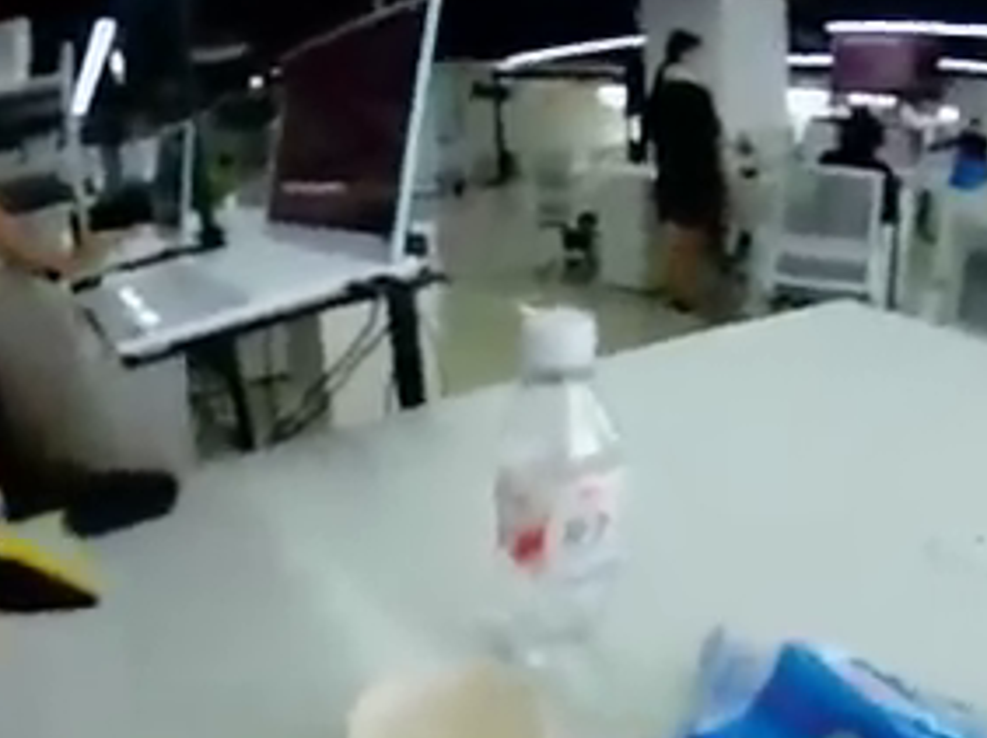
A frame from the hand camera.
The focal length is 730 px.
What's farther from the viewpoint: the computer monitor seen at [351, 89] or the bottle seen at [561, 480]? The computer monitor.
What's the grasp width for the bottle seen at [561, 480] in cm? About 5.5 centimetres.
